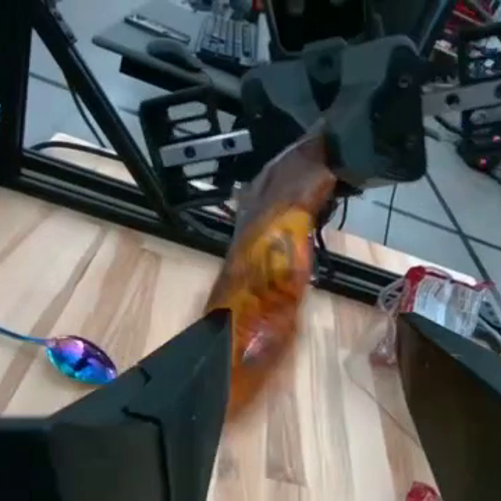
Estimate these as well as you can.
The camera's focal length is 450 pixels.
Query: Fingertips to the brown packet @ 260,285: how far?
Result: ~2.6 centimeters
